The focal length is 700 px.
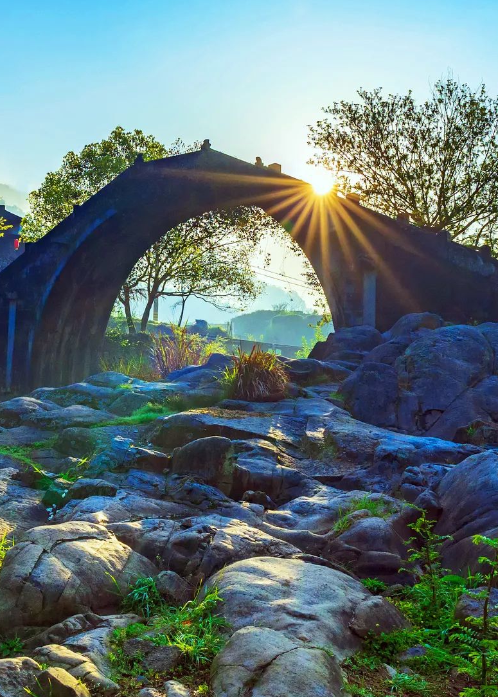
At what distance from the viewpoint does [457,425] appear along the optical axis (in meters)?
10.6

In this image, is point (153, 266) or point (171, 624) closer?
point (171, 624)

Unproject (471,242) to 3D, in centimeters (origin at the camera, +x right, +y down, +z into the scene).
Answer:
(850, -403, 2656)

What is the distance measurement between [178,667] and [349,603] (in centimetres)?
124

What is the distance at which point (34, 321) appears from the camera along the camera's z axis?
1981 centimetres

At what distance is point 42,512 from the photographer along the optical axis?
650 centimetres

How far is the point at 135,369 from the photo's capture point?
18.9m

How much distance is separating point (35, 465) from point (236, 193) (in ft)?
41.9

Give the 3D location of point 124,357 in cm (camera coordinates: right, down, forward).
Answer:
(-458, 33, 2612)

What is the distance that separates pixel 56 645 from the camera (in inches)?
152

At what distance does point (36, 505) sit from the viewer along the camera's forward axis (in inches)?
260

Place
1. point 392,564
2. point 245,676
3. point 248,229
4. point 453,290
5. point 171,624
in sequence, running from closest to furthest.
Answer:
point 245,676 → point 171,624 → point 392,564 → point 453,290 → point 248,229

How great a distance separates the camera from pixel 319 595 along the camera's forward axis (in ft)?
14.9

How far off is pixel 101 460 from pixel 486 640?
513cm

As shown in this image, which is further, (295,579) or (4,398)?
(4,398)

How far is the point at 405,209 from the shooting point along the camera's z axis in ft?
88.5

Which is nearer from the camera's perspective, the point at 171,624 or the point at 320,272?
the point at 171,624

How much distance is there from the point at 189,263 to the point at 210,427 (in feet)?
71.1

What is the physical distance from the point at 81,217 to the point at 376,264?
814cm

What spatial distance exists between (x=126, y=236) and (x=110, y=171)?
11.4 meters

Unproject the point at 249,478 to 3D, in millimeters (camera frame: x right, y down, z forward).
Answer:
(2, 1403, 7676)

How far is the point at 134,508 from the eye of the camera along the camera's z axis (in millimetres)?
6372

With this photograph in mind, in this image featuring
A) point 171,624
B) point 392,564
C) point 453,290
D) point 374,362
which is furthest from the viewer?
point 453,290
